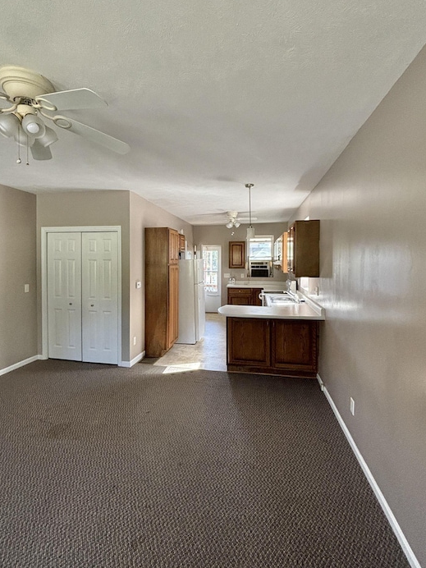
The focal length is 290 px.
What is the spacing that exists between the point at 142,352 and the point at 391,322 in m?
3.86

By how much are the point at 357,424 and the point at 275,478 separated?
2.55 ft

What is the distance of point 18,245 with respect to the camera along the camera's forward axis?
4.14m

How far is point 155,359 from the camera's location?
473 cm

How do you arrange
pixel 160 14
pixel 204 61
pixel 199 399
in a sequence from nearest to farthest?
pixel 160 14
pixel 204 61
pixel 199 399

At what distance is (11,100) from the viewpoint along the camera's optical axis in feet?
4.87

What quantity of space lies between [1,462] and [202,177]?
338 cm

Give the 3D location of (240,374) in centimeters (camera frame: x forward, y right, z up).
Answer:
(411, 36, -125)

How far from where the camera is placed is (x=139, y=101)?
1.77m

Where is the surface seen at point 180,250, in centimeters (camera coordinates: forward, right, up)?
(558, -64, 67)

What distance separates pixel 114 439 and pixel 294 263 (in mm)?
2938

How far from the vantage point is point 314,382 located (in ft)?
12.7

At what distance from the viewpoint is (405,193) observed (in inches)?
61.4

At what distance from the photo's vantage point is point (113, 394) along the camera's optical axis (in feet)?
11.4

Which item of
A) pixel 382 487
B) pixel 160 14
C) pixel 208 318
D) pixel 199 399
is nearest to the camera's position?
pixel 160 14

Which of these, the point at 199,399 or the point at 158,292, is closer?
the point at 199,399

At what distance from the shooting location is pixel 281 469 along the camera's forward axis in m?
2.28

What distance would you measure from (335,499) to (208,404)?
154 centimetres

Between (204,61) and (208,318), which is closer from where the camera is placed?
(204,61)

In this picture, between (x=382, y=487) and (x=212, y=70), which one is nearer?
(x=212, y=70)

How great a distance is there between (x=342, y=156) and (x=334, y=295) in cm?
140

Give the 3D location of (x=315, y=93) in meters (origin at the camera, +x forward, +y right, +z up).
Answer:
(1.77, 0.64, 1.19)

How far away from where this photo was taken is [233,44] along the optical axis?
132cm
